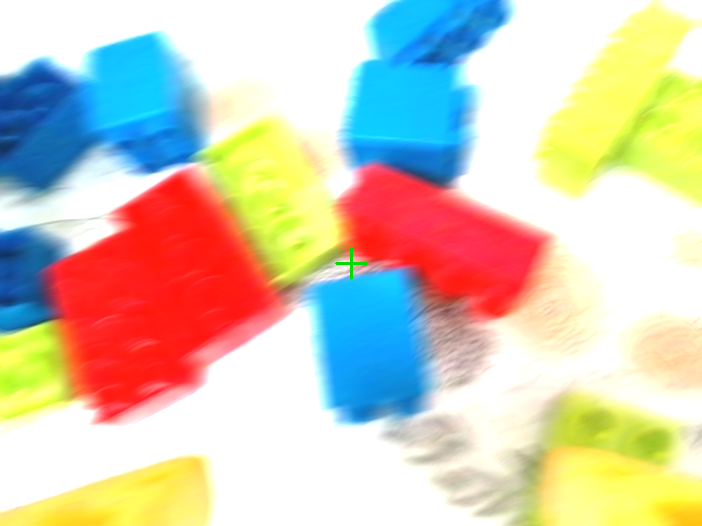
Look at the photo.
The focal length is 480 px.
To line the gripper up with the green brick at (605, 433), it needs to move 6 centimeters to the right.
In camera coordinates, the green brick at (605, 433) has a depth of 13 centimeters.
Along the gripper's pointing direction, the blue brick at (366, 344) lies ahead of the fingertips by 5 centimeters.
